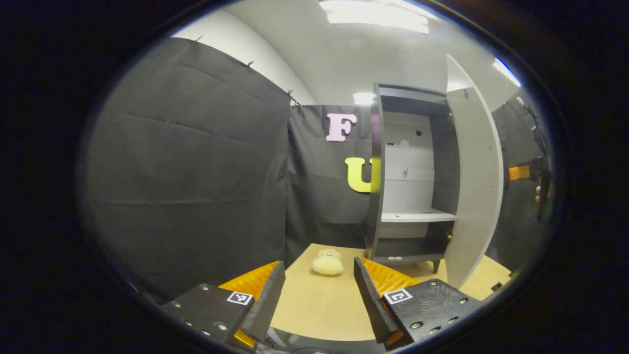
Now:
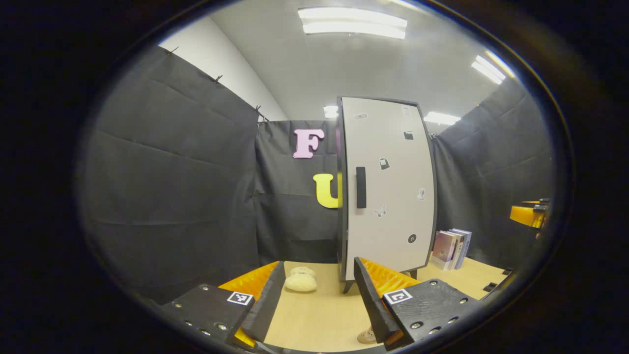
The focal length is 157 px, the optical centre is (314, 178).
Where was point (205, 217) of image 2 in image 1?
[237, 195]
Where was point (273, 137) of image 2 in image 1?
[306, 120]
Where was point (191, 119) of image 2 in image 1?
[225, 100]
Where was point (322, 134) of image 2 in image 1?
[355, 119]
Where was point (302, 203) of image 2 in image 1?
[334, 186]
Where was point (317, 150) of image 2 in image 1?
[349, 134]
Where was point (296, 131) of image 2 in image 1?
[328, 115]
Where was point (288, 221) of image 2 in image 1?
[318, 204]
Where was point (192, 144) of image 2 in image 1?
[226, 124]
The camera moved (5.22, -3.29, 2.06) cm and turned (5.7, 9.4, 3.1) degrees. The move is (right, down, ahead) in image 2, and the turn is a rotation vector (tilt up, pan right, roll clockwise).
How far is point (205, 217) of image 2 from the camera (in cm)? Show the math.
In image 1: (237, 195)
Lens distortion: too large to triangulate
Depth by eye ≈ 76.1 cm
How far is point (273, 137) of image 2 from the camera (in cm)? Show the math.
In image 1: (306, 120)
Lens distortion: too large to triangulate
Depth by eye ≈ 153.4 cm
